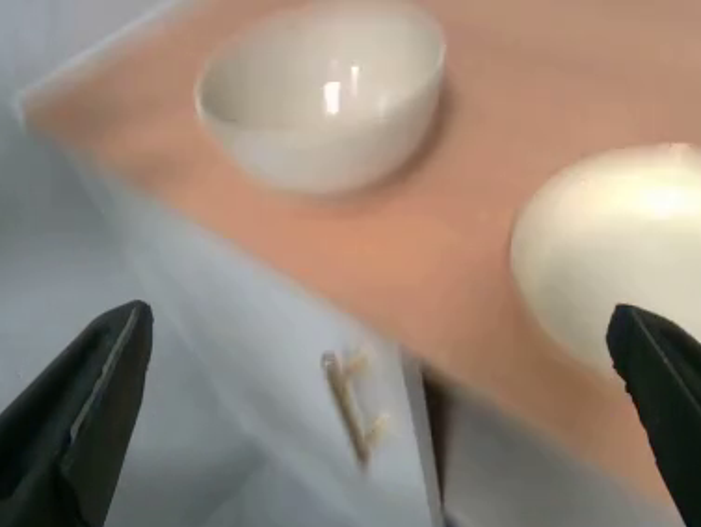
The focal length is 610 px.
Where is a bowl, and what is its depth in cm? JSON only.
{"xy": [318, 86], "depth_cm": 44.9}
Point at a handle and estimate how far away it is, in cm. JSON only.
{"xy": [339, 371], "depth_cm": 44.5}
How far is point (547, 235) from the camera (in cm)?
33.2
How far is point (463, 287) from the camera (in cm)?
32.8
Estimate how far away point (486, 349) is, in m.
0.304
